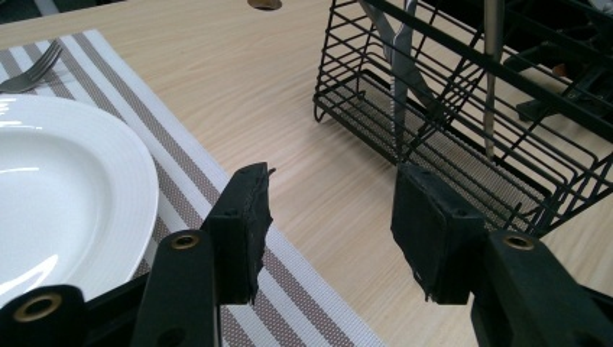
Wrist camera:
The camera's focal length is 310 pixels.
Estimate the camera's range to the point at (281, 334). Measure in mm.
~190 millimeters
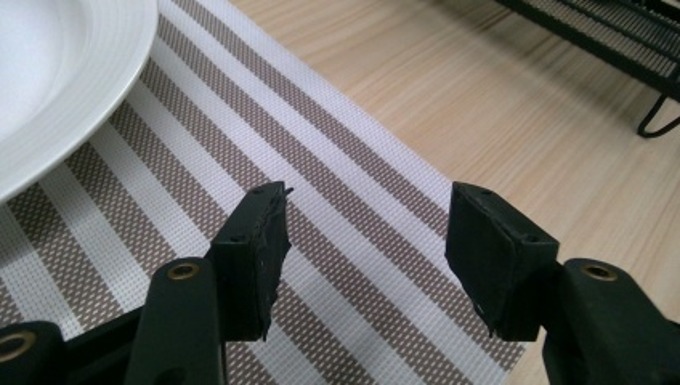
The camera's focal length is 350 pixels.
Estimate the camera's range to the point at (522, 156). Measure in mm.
~168 millimeters
